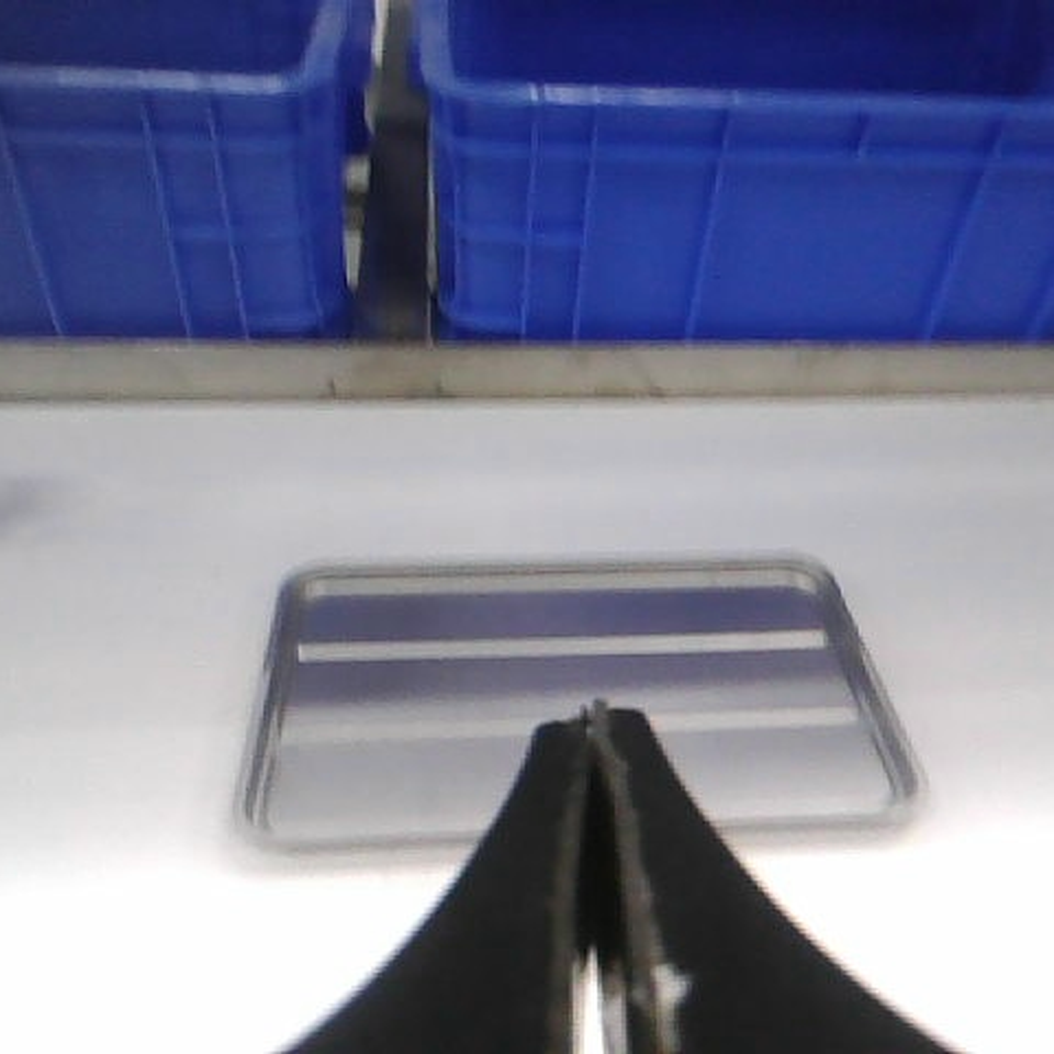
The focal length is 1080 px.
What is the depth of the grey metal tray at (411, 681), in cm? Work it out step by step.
Physical size ≈ 23.5 cm
Edges: (263, 708), (884, 698)
Apparent size = √((884 − 263)² + (708 − 698)²) = 621 px
Depth = focal length × physical size ÷ apparent size = 1080 × 23.5 ÷ 621 = 40.9 cm
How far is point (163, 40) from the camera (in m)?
0.75
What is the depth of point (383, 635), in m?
0.44
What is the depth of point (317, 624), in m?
0.44
